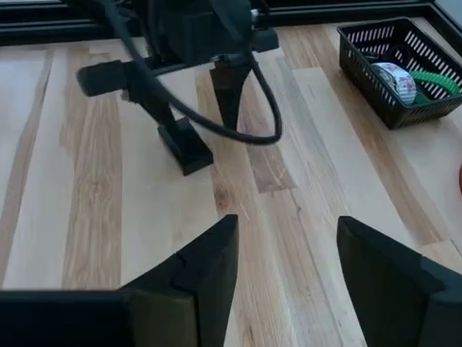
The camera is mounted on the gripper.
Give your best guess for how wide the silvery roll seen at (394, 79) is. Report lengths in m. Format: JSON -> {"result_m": 0.025}
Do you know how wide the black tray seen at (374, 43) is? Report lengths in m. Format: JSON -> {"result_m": 0.156}
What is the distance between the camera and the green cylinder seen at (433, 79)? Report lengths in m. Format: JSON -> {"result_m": 0.366}
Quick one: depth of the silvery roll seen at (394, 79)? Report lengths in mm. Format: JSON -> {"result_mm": 343}
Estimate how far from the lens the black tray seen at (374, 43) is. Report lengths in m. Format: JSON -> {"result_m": 0.432}
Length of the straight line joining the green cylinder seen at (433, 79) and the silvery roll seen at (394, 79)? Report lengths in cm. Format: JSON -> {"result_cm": 6.2}
